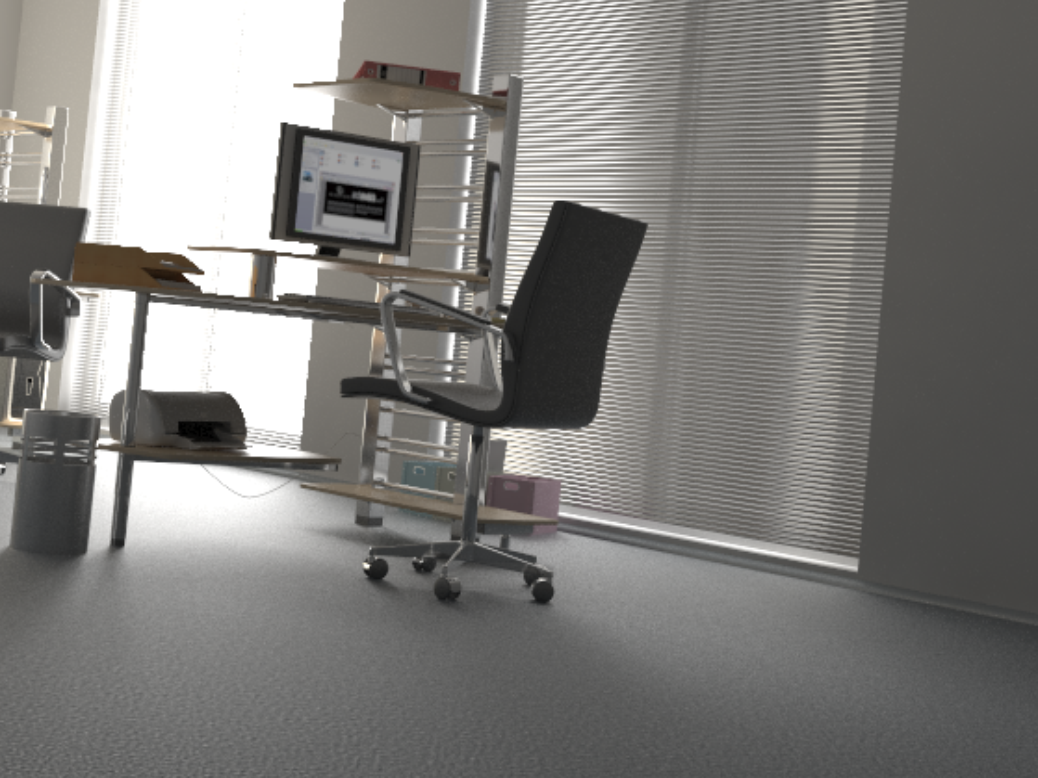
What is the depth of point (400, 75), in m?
5.46
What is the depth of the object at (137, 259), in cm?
483.7
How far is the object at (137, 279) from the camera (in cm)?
483.5
